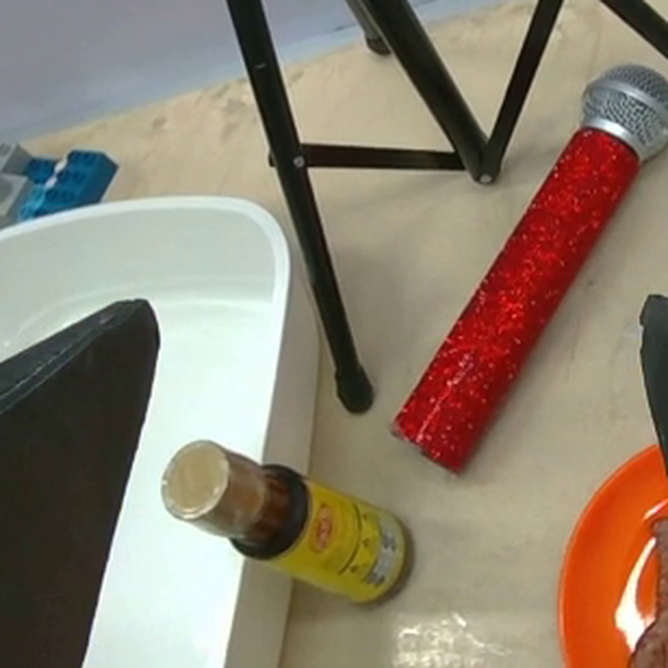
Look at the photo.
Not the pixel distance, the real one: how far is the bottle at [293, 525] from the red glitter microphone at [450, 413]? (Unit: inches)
I'd say 4.0 in.
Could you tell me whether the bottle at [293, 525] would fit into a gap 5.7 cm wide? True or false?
true
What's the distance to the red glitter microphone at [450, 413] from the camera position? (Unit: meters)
The red glitter microphone at [450, 413] sits about 0.398 m away.
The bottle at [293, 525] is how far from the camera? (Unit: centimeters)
Somewhere near 32.0 cm.
